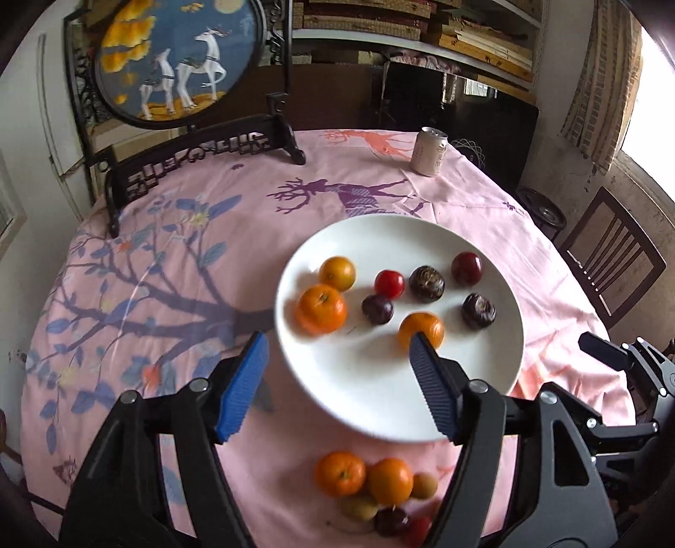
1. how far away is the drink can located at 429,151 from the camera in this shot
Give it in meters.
Roughly 0.433m from the viewpoint.
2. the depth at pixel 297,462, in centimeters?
Looks like 16.1cm.
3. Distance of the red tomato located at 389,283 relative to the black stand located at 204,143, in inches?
About 16.4in.
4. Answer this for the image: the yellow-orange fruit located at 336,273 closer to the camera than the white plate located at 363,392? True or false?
false
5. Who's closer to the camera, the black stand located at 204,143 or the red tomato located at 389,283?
It looks like the red tomato is nearer.
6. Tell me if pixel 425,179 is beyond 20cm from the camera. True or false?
true
